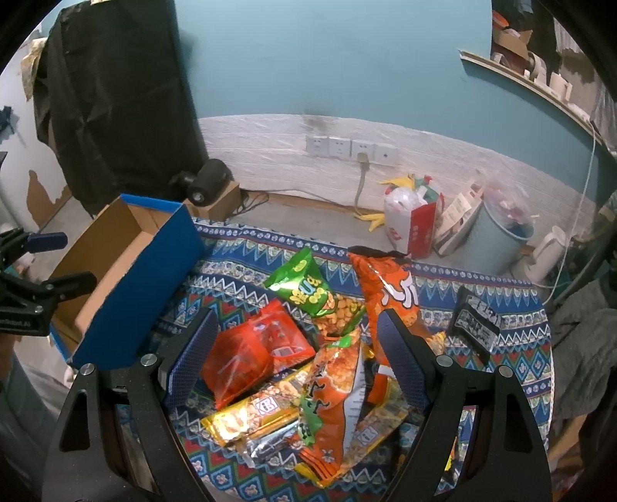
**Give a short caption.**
Snack packets on a patterned cloth

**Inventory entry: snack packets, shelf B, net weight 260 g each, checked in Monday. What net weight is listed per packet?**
The listed net weight is 260 g per packet.

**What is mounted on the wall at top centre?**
A row of power sockets

**How far off is point (160, 78) from the dark rectangular pack at (476, 321)?**
1.125 m

**how much behind point (365, 270) is point (492, 265)**
0.363 m

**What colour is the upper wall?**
Blue

**Is the distance from the camera to the dark rectangular pack at (476, 321) smaller than the distance from the camera to the gold foil packet at (251, 417)? (yes/no)**
no

